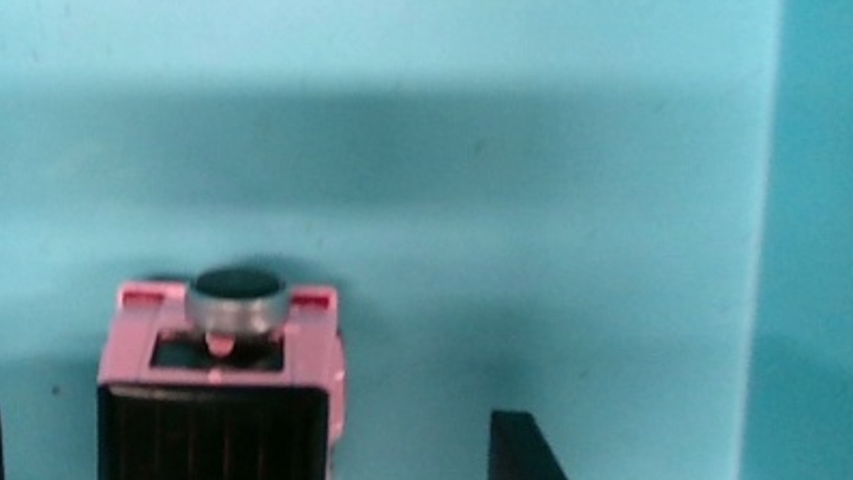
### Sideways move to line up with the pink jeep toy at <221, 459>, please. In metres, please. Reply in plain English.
The off-center distance of the pink jeep toy at <221, 459> from the gripper centerline is 0.005 m left.

